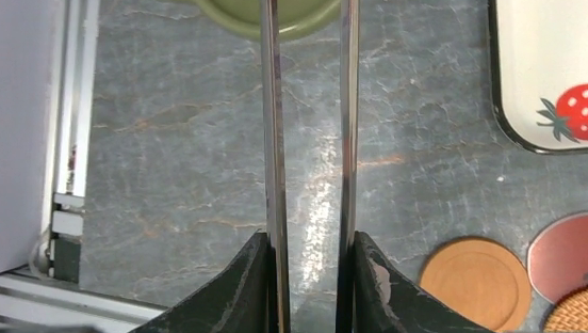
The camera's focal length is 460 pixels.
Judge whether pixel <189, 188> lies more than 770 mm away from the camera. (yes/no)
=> no
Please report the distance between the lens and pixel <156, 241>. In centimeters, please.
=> 43.1
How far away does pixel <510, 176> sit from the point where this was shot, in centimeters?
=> 36.3
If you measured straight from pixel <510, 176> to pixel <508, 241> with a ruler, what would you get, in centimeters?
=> 5.3
